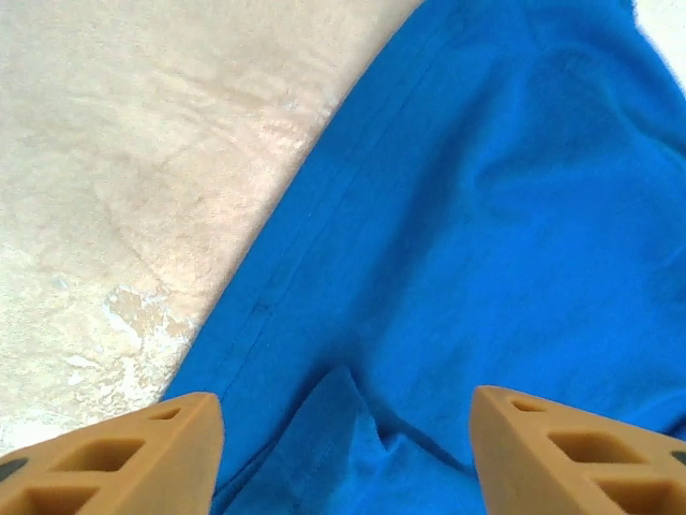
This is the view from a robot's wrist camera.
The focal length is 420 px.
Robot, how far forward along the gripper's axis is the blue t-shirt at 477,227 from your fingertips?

0.071 m

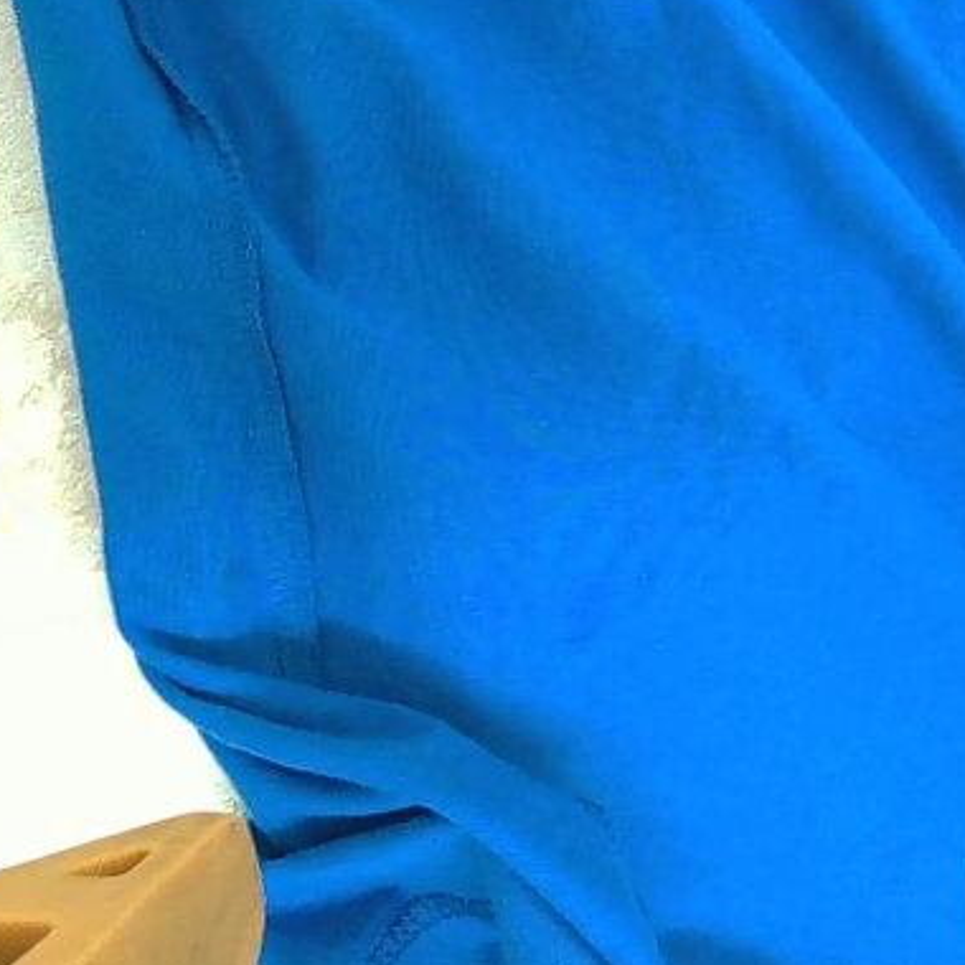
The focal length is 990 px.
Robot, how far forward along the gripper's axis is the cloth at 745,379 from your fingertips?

0.136 m

